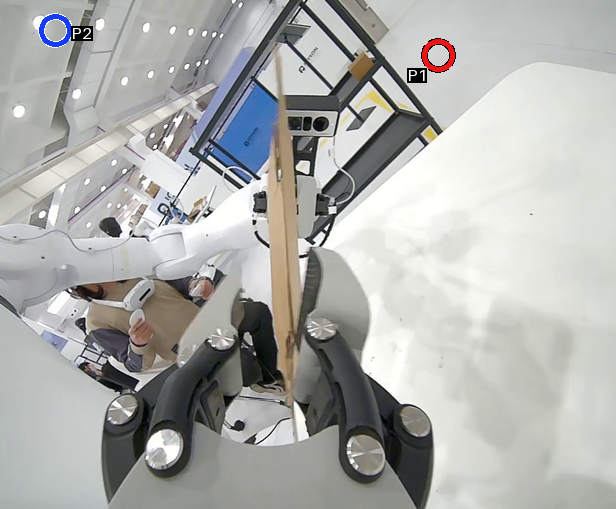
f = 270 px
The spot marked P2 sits 3.12 m from the camera.
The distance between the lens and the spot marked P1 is 2.09 m.
